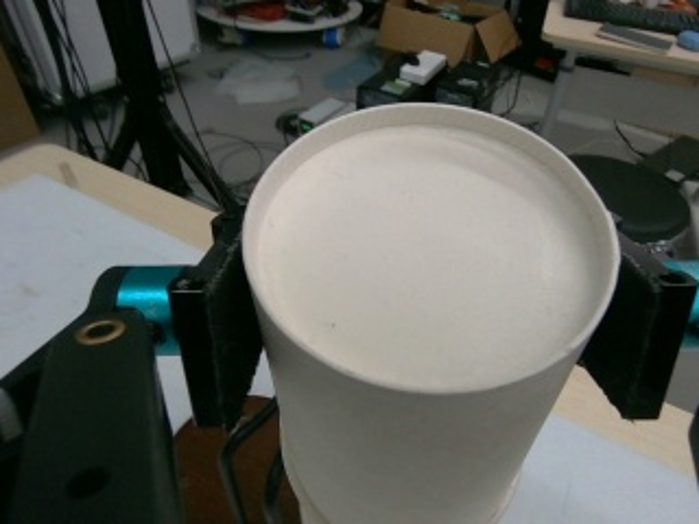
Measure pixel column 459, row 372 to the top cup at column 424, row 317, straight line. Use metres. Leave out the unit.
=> 0.010
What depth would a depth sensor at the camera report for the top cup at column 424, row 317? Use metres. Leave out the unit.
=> 0.074
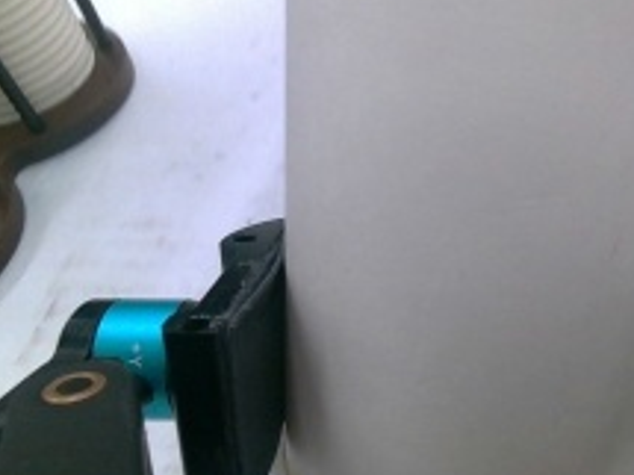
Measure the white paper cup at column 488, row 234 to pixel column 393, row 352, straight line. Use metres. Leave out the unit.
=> 0.019
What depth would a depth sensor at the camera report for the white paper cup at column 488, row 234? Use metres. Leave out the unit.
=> 0.070
